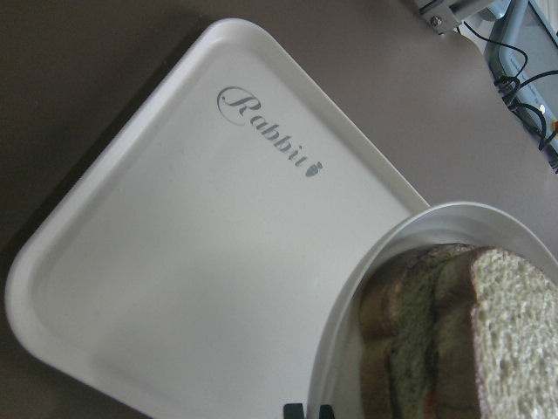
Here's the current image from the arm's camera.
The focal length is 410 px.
Prompt: Checking: how far is the surface at (474, 333) from the surface at (397, 336)?
a. 0.6 in
b. 1.1 in
c. 0.3 in
d. 2.0 in
Response: b. 1.1 in

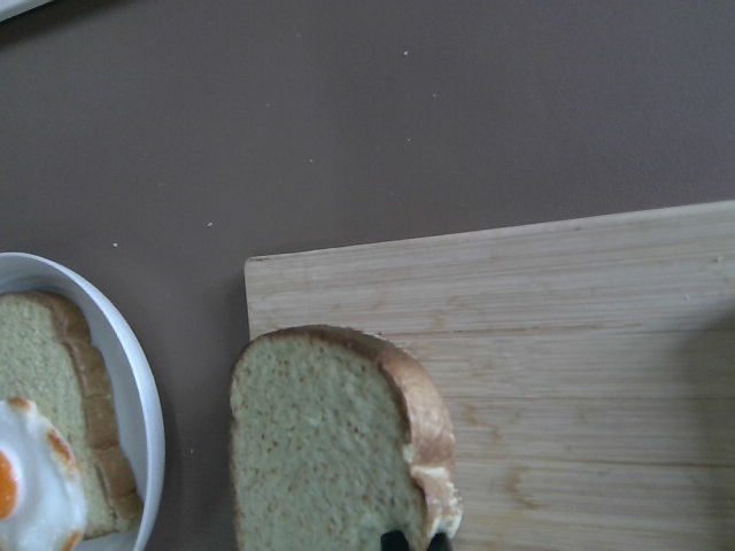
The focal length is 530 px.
Prompt: Checking: how far is the surface at (357, 475) from the surface at (13, 56)?
a. 7.7 in
b. 13.4 in
Response: b. 13.4 in

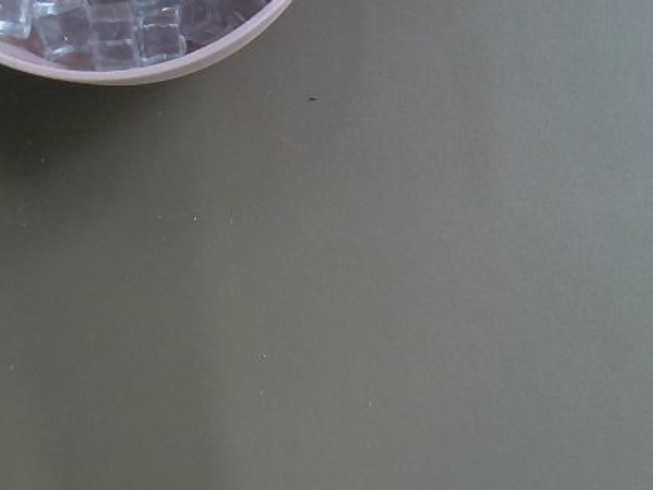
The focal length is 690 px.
Prompt: Checking: how far is the surface at (415, 352) from the surface at (414, 198)?
a. 1.7 in
b. 3.1 in
c. 1.0 in
Response: b. 3.1 in

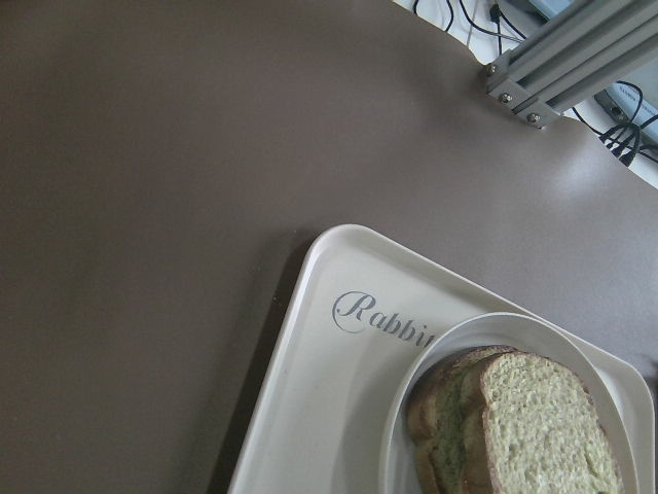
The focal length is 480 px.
Prompt: Checking: how far is the surface at (605, 256) from the surface at (184, 315)?
a. 30.2 in
b. 14.0 in
Response: b. 14.0 in

